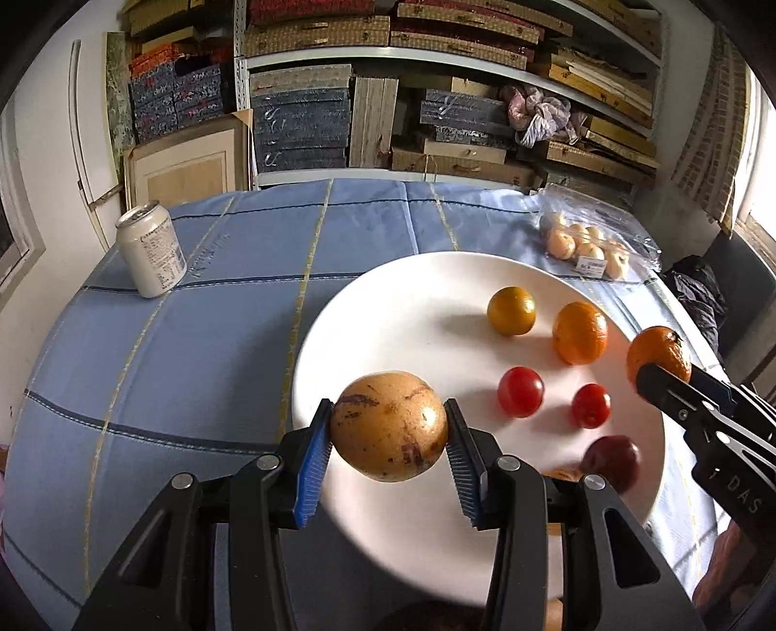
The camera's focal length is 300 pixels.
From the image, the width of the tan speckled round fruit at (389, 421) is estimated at 42 millimeters.
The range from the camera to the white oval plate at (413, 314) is 227 millimeters.
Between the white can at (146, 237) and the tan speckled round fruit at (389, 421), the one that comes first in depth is the tan speckled round fruit.
